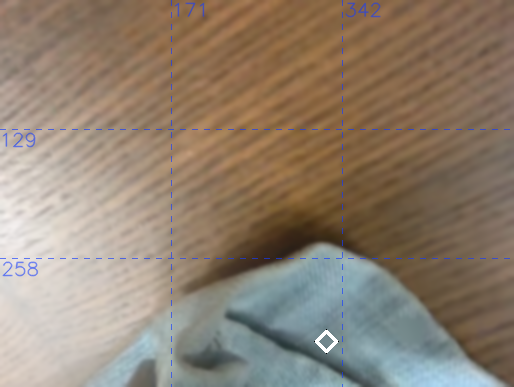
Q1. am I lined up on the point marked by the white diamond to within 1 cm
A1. Nope

